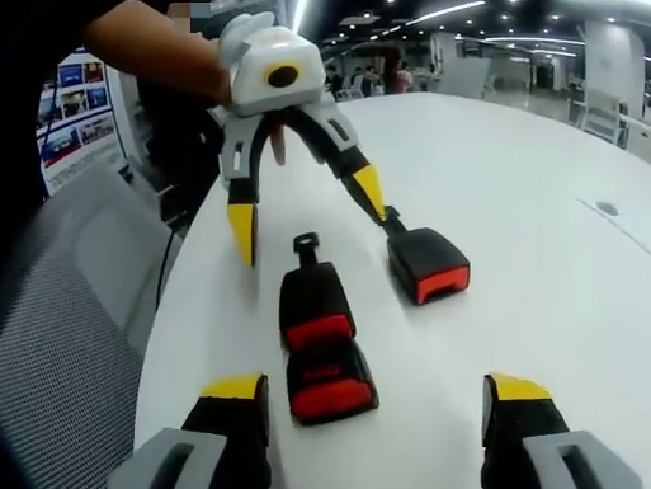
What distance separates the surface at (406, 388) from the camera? 14.8 cm.
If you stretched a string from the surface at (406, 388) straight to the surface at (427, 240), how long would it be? 12.1 cm.
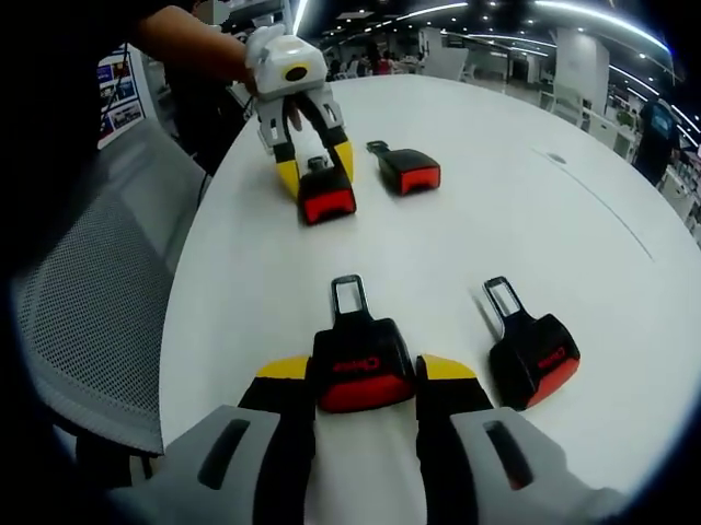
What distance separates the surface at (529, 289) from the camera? 14.9 cm.
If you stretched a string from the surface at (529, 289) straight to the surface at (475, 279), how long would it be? 5.1 cm.
